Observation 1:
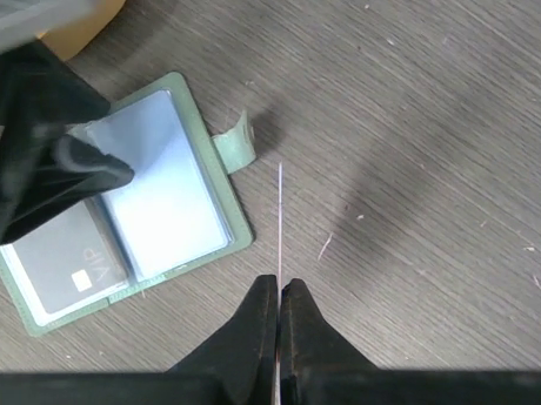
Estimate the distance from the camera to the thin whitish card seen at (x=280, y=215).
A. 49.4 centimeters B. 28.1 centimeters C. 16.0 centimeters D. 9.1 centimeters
B
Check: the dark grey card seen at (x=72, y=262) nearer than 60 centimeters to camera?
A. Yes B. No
A
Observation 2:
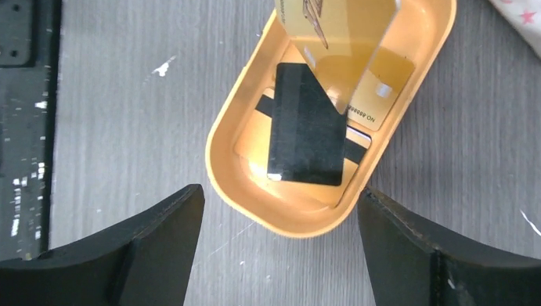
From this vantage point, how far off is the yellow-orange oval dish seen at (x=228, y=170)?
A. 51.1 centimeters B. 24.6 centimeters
B
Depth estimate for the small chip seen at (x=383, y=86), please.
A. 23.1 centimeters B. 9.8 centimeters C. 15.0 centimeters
A
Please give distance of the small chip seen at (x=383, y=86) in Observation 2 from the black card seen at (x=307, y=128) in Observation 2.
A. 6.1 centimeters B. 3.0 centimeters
A
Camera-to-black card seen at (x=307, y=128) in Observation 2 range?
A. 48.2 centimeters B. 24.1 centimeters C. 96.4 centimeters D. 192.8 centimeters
B
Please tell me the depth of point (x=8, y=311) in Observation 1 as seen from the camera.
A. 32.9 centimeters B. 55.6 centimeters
A
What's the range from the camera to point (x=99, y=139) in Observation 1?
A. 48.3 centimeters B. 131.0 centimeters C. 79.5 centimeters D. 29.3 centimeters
D
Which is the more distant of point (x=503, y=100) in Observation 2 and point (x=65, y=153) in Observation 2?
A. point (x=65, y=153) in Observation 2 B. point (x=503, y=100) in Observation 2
A
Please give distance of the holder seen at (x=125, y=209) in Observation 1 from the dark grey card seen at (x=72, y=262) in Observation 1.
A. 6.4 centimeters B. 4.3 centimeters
B
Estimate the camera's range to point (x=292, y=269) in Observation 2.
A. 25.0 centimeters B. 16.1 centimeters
A
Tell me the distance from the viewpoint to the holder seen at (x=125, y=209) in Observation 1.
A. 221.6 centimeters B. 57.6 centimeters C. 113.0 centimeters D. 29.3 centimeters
D
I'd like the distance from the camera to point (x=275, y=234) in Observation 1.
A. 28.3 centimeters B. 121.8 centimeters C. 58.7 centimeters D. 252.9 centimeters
A
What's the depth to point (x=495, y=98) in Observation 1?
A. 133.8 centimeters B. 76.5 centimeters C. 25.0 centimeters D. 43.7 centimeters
C
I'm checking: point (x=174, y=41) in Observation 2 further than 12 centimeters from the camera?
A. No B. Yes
B
